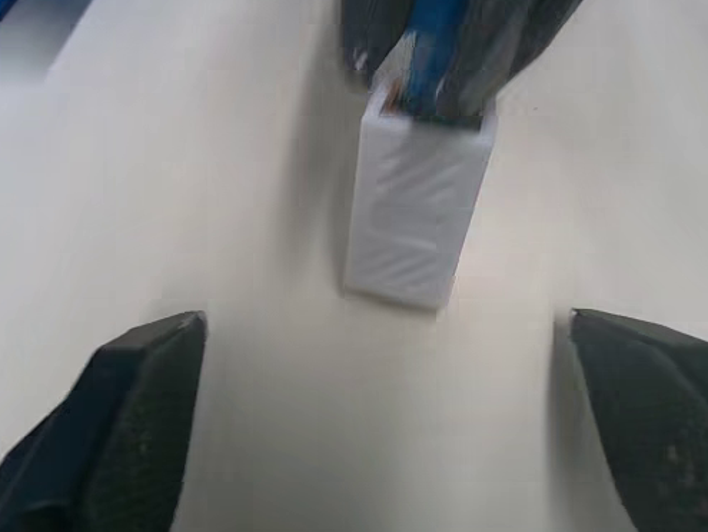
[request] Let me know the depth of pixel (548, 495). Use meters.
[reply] Estimated at 0.097 m.
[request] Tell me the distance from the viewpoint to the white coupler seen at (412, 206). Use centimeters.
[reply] Roughly 9.2 cm from the viewpoint.
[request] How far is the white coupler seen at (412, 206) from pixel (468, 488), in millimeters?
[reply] I get 50 mm.
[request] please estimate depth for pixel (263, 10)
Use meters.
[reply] Around 0.159 m.
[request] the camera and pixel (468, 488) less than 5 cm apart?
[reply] no
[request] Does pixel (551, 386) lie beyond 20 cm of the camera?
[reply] no
